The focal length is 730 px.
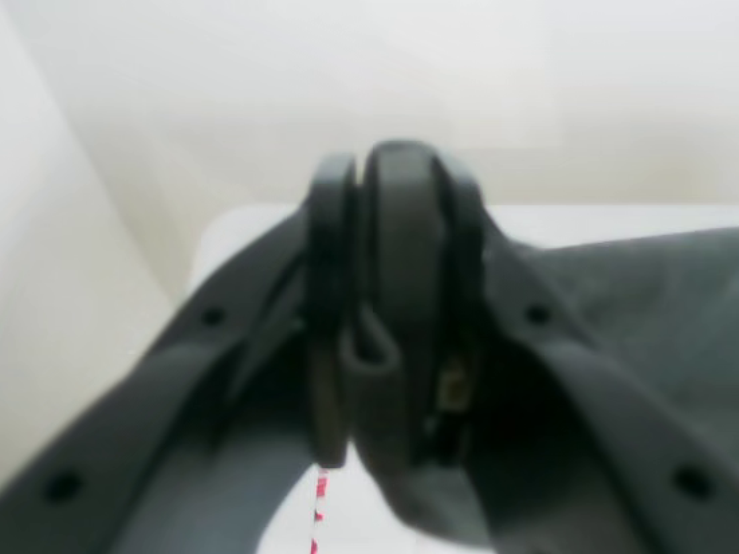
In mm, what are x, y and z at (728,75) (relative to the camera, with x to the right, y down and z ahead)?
(307, -172, 606)

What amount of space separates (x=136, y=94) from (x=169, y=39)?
0.080 m

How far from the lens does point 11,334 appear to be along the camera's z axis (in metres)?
0.660

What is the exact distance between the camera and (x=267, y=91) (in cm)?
68.6

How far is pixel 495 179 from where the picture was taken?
2.393ft

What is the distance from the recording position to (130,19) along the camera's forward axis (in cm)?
64.6

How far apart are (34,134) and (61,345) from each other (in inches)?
7.95

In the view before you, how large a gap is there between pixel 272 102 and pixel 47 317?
295mm

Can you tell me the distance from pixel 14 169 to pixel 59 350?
0.178 meters

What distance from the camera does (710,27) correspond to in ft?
1.895

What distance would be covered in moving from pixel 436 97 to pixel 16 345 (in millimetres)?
442

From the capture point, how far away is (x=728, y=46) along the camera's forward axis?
587 mm

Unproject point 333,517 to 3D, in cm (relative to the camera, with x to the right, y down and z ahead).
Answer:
(-2.7, 18.2, 56.3)

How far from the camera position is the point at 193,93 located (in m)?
0.698

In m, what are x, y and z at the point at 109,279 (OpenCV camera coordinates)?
(-0.276, 0.002, 0.782)

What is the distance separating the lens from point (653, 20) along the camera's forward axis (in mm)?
580

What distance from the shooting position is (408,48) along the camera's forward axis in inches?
24.77

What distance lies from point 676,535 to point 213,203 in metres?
0.784
